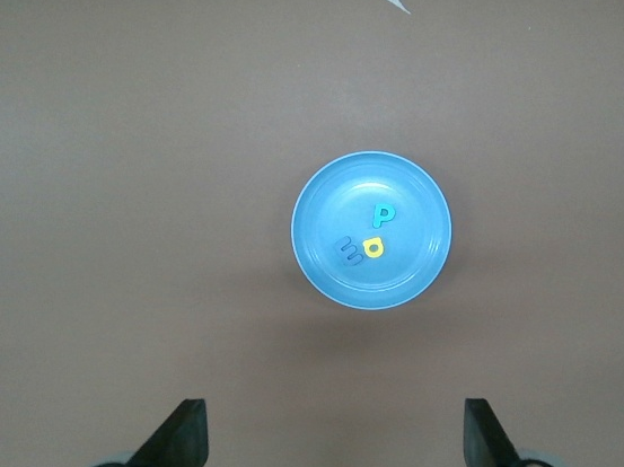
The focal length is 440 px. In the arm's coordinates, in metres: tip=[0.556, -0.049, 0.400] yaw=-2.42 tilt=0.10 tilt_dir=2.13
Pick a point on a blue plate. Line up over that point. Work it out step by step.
Blue plate: pixel (372, 219)
Spot straight below the gripper: (361, 235)
Gap right in the picture: about 0.015 m
Gap up in the picture: about 0.020 m
Picture right, in the arm's axes = (cos(yaw), sin(yaw)) = (cos(-2.42), sin(-2.42)) = (-0.751, -0.661)
Picture up, in the arm's axes = (-sin(yaw), cos(yaw)) = (0.661, -0.751)
Move = gap right * picture right + gap up * picture up = 0.015 * (-0.751, -0.661) + 0.020 * (0.661, -0.751) = (0.002, -0.025) m
Target = tip + move = (0.556, -0.049) + (0.002, -0.025) = (0.558, -0.074) m
Distance to move = sqrt(0.002^2 + (-0.025)^2) = 0.025 m
Already lined up (within 0.02 m)? 0.025 >= 0.02, so no
